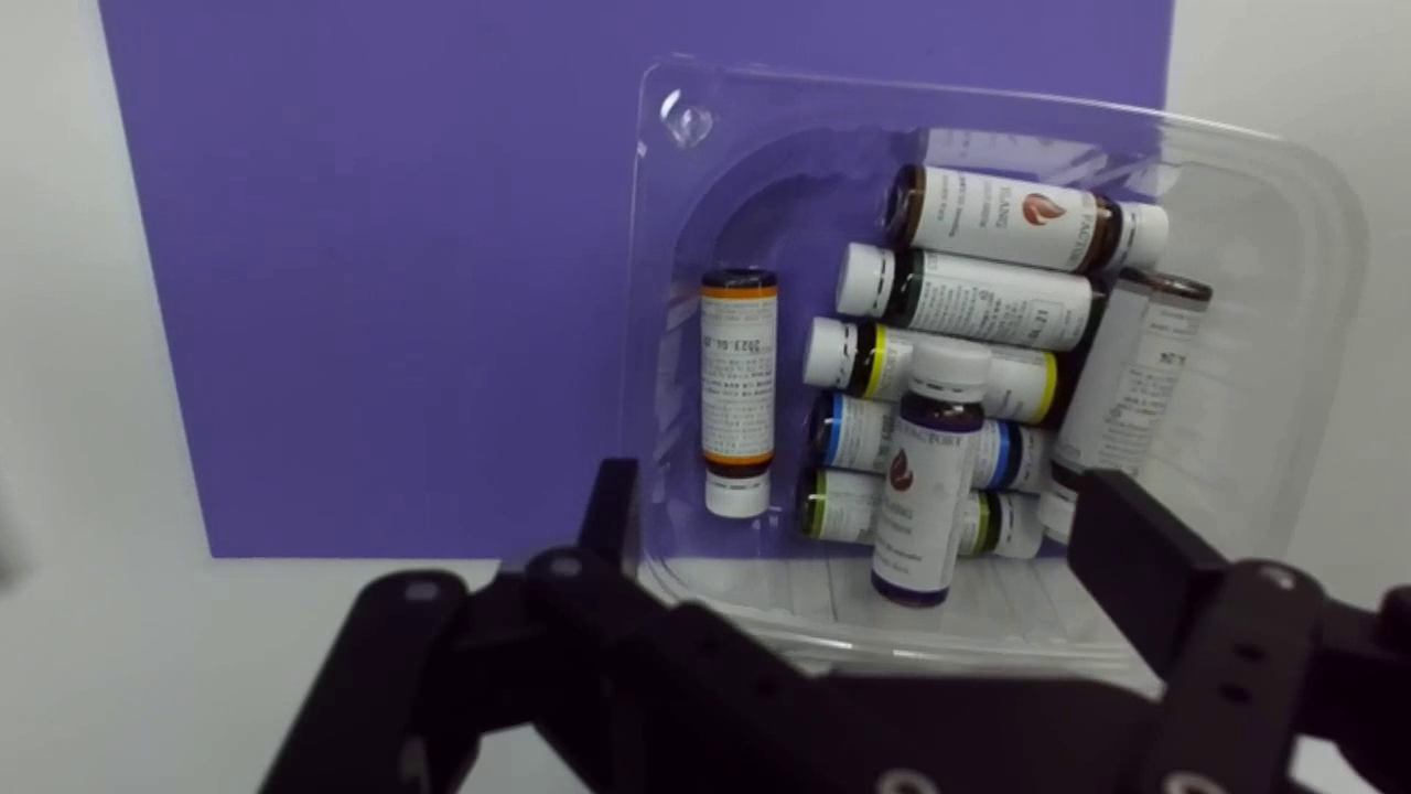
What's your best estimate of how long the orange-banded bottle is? 8.2 centimetres
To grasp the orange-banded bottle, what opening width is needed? 2.3 centimetres
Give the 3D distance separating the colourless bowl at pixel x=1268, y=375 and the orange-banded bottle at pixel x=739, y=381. 18.5 centimetres
